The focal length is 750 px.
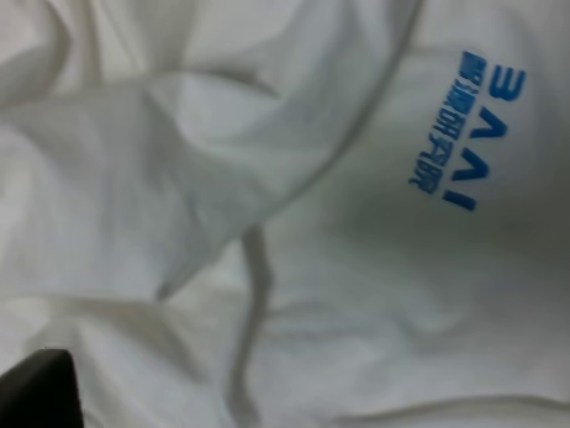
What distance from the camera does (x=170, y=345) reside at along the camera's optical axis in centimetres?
22.7

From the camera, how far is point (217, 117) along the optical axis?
22.1cm

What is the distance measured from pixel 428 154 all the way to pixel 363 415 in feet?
0.286

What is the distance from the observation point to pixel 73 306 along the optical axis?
22.1cm

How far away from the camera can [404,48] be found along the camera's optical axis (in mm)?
245

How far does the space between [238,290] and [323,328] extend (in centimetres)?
3.1

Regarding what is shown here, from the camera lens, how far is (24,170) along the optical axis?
0.210m

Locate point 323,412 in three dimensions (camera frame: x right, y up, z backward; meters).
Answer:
(0.012, -0.063, -0.240)

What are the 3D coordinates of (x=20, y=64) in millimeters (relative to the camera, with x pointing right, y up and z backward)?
(-81, 46, -235)

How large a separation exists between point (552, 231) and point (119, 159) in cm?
13.9

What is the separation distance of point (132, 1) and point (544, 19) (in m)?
0.134

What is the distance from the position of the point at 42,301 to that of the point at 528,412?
152 mm

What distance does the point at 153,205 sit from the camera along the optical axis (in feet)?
0.694

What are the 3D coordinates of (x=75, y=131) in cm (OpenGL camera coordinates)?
(-5.6, 2.2, -20.6)

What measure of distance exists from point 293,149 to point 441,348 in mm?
80

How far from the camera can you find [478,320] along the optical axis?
240 millimetres

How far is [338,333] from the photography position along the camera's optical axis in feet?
0.797

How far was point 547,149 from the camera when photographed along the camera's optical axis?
9.64 inches
